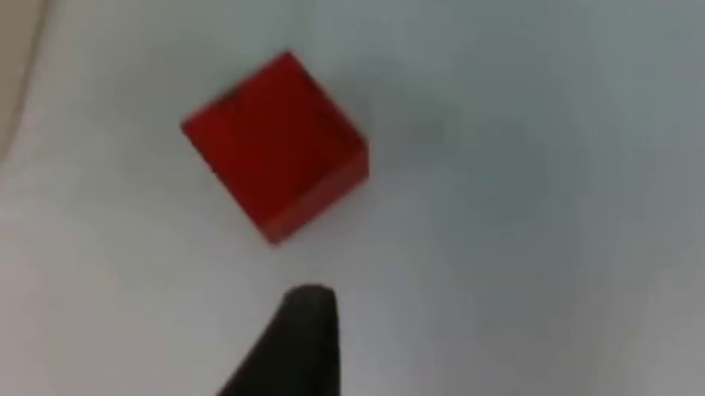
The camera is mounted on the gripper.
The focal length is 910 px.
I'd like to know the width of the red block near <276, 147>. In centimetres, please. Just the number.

4.8

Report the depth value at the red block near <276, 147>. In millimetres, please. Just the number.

323

